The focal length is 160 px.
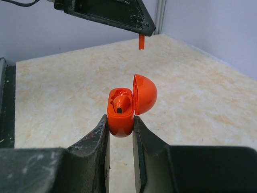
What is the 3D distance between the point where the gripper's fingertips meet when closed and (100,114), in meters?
0.25

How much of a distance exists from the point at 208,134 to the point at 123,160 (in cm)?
19.8

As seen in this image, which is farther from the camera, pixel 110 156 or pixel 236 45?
pixel 236 45

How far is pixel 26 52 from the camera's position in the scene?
0.64 meters

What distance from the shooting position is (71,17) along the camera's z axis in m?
0.64

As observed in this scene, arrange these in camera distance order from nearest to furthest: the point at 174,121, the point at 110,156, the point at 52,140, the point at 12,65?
1. the point at 110,156
2. the point at 52,140
3. the point at 174,121
4. the point at 12,65

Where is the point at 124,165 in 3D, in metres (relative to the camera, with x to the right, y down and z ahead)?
(-0.008, 0.127, 0.295)

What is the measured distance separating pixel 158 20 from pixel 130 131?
2.765 ft

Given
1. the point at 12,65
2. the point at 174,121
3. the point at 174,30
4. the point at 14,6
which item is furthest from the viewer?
the point at 174,30

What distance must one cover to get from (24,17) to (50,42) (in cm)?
11.9

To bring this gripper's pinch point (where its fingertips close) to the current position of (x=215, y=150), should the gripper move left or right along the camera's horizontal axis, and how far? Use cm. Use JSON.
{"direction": "right", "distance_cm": 2.3}

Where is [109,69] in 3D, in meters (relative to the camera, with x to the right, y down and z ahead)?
(-0.067, -0.097, 0.554)

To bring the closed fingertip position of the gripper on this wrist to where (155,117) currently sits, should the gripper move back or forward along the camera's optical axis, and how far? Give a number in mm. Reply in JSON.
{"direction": "forward", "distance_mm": 239}

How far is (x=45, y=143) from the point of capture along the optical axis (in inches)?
12.97

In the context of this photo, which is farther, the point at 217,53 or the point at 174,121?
the point at 217,53

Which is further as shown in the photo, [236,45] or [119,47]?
[119,47]

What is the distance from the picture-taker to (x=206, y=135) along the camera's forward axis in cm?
34.7

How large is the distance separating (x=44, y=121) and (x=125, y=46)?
477 mm

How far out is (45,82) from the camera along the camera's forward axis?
19.51 inches

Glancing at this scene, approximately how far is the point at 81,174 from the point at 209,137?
35.7 cm

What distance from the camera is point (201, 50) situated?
0.68 m

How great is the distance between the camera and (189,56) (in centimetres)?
64.2

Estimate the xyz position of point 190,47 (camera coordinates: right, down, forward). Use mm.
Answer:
(278, -224, 705)

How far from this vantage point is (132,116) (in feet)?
0.38

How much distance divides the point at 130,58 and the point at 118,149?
0.40 metres

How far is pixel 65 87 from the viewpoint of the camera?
0.47 m

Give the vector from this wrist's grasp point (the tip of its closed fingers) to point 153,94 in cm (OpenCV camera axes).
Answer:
(2.2, -2.3, -3.4)
